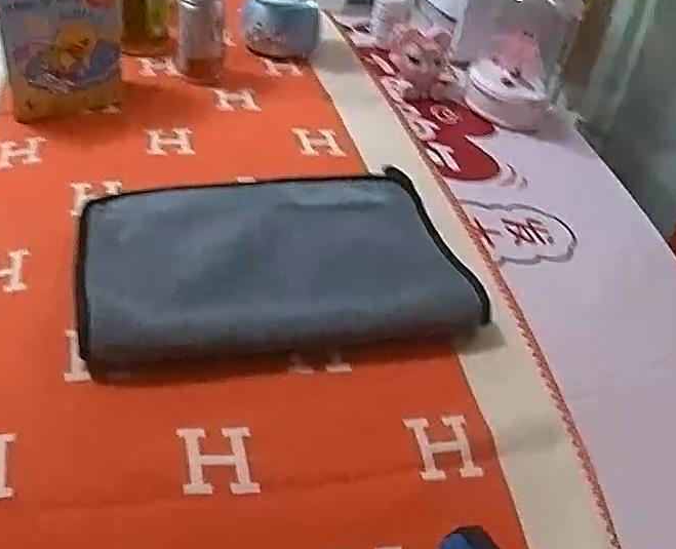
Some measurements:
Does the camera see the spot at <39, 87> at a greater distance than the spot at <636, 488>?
yep
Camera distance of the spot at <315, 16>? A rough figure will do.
76 centimeters
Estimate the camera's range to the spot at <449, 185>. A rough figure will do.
63 centimeters
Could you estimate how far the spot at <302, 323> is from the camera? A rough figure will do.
43 centimeters
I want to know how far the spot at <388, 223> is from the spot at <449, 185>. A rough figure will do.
12 centimeters
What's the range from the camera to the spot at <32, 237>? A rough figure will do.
48 centimeters
